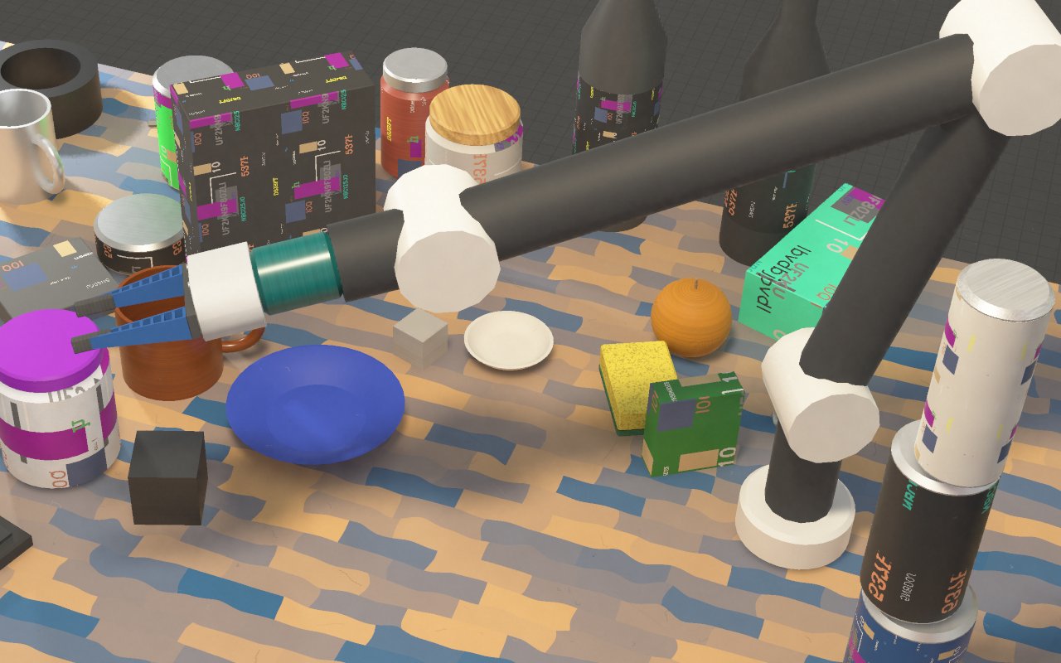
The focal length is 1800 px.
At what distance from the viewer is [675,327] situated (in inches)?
58.99

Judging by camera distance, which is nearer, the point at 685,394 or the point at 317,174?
the point at 685,394

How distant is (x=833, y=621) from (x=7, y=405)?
24.69 inches

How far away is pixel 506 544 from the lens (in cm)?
135.9

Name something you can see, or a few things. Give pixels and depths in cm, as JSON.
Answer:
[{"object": "box", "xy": [53, 280], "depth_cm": 153.6}]

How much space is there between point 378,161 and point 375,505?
18.21 inches

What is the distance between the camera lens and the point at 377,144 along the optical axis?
1.758 m

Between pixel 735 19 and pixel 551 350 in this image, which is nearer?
pixel 551 350

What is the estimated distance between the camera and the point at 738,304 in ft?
5.232

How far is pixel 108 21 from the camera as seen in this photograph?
359.2cm

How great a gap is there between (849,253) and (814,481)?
1.029ft

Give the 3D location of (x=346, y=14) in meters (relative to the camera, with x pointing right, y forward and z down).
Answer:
(-0.375, 3.658, -0.645)

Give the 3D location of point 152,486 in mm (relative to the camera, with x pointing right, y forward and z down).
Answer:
(-280, 1331, 115)

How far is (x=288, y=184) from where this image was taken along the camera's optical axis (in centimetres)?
148.3

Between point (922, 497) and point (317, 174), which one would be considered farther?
point (317, 174)

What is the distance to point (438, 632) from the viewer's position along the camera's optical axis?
50.78 inches

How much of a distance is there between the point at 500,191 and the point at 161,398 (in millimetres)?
445

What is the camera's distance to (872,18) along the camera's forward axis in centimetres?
375.0
